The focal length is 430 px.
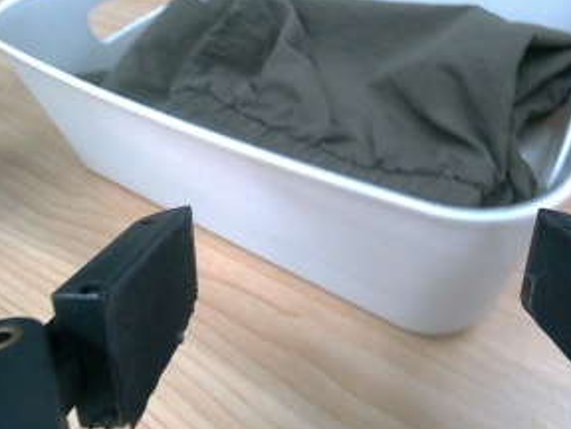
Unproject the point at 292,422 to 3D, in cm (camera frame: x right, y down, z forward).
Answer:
(0.3, 8.3, 17.3)

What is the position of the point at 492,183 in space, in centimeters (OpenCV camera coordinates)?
(8.9, -1.3, 18.0)

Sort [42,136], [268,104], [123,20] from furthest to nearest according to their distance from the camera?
1. [123,20]
2. [42,136]
3. [268,104]

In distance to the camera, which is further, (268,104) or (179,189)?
(268,104)

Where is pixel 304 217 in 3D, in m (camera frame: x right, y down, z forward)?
(0.007, 0.001, 0.157)

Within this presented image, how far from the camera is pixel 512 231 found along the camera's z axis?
118 mm

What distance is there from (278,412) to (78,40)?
0.232 m

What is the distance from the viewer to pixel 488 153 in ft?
0.605

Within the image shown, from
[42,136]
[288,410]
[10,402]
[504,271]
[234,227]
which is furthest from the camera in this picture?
[42,136]

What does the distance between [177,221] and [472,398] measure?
5.70 inches

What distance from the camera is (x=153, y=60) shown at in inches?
10.42

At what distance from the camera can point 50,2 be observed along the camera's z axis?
24.3cm

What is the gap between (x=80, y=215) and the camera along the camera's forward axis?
26.0 centimetres

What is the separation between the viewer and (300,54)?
0.269m

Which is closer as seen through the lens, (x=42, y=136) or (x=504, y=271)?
(x=504, y=271)

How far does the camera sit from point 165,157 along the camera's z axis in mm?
186

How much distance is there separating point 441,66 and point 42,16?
213mm

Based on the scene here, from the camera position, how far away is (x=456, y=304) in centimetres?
15.8

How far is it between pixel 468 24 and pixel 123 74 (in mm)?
196

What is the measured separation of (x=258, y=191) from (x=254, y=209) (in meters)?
0.015

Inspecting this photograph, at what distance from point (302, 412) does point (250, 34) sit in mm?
221

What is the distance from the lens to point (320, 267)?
18.5cm

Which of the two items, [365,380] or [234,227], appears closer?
[365,380]
